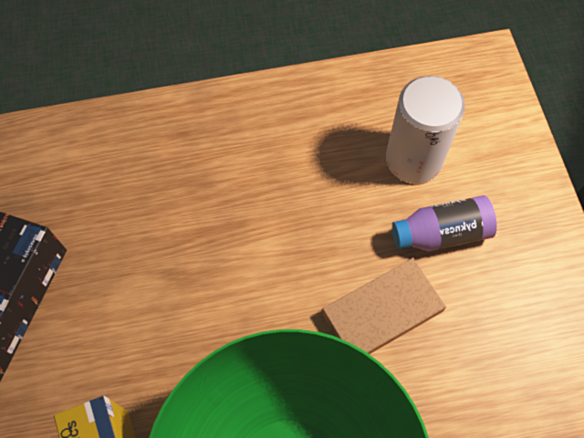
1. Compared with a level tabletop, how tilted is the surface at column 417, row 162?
90 deg
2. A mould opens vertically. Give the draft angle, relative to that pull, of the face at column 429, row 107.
90 deg
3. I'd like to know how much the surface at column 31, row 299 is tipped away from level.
90 deg
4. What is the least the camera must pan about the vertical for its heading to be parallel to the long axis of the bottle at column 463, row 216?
79 deg
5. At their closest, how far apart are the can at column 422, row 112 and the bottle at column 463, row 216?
3.9 cm
